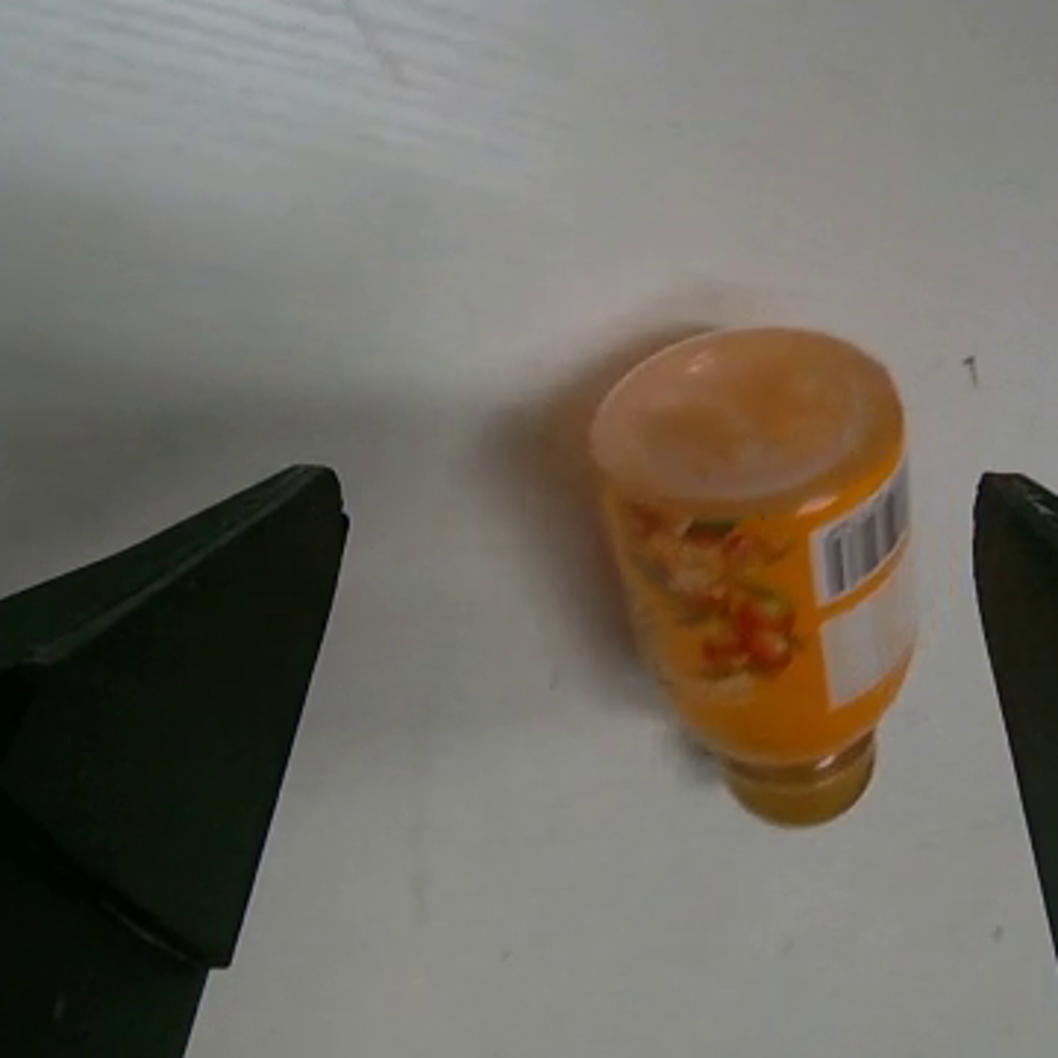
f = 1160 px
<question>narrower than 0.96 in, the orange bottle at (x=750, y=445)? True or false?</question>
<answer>false</answer>
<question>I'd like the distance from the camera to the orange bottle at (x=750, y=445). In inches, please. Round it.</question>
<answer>9 in</answer>
